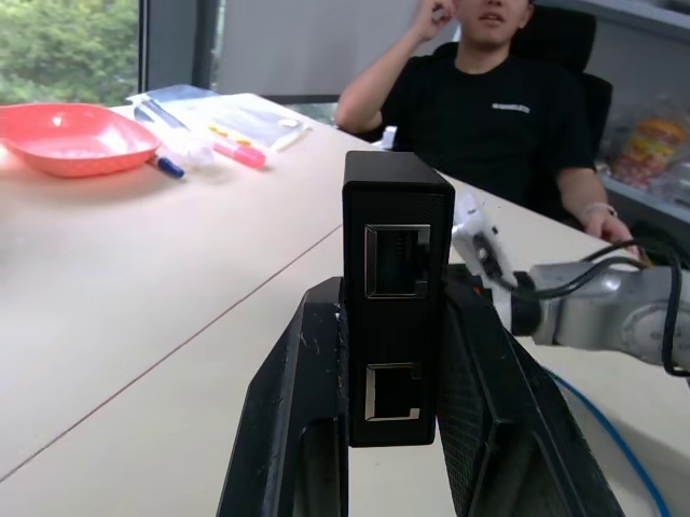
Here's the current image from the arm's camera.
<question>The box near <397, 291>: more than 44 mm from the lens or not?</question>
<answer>yes</answer>
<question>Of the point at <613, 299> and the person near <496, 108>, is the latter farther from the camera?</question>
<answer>yes</answer>
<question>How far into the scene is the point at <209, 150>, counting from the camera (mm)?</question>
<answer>524</answer>
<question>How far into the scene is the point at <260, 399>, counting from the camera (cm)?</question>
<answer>6.3</answer>
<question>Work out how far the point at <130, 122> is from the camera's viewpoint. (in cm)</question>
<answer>50.2</answer>
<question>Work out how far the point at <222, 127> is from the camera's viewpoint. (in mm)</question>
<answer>581</answer>
